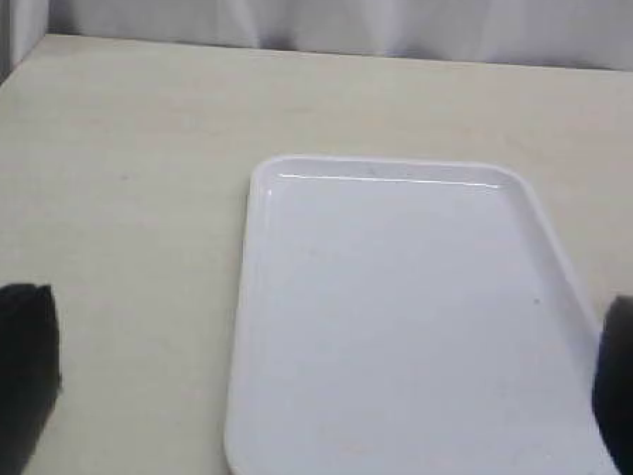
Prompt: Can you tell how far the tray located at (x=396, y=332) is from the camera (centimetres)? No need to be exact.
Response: around 38 centimetres

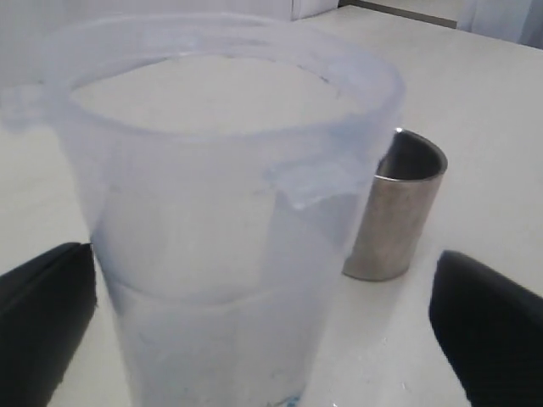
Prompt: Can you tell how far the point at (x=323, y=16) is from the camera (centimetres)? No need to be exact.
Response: around 88 centimetres

